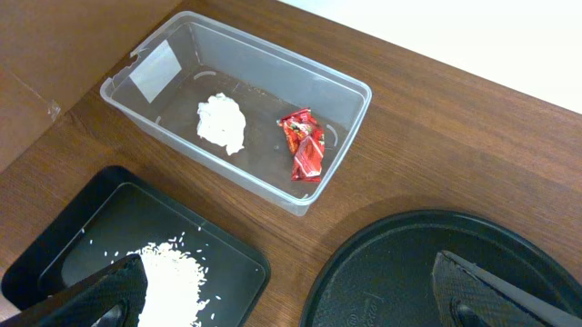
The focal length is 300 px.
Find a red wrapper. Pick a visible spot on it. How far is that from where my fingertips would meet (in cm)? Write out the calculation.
Where the fingertips would meet: at (289, 268), depth ≈ 9.5 cm
Red wrapper: at (302, 128), depth ≈ 42.8 cm
Forward = object depth - fingertip depth = 42.8 - 9.5 = 33.3 cm
Right of the fingertips ≈ 1.5 cm
Down from the fingertips ≈ -8.5 cm
Total distance = √(forward² + right² + down²) = √(33.3² + 1.5² + (-8.5)²) = 34.4 cm
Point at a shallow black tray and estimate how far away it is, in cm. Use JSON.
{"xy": [120, 216], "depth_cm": 40.0}
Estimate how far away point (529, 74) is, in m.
0.474
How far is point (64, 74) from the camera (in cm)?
45.0
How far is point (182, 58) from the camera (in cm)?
47.7
